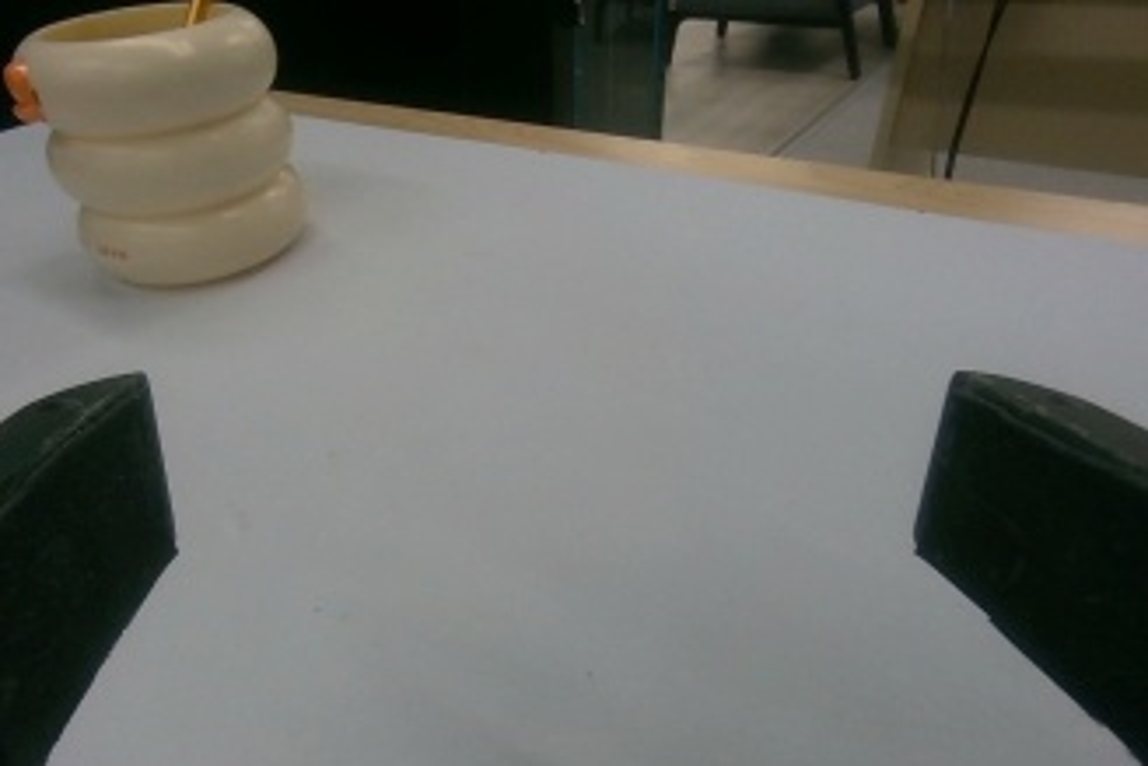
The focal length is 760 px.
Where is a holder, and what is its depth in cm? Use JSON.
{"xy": [169, 141], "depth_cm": 29.4}
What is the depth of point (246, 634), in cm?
18.3
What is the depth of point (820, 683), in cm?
15.9
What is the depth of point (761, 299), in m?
0.288
